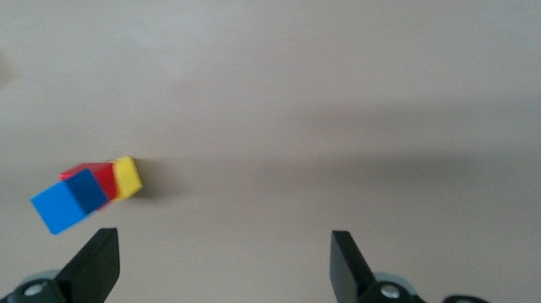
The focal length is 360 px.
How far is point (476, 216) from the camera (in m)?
0.49
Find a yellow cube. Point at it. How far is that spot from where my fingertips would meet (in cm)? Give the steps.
Where the fingertips would meet: at (229, 239), depth ≈ 16.4 cm
Yellow cube: at (129, 185), depth ≈ 50.9 cm
Forward = object depth - fingertip depth = 50.9 - 16.4 = 34.5 cm
Right of the fingertips ≈ -16.3 cm
Down from the fingertips ≈ 5.0 cm
Straight-line distance = √(forward² + right² + down²) = √(34.5² + (-16.3)² + 5.0²) = 38.5 cm
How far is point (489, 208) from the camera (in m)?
0.48
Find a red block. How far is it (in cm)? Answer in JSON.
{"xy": [102, 171], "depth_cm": 45.9}
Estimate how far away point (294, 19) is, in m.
0.48
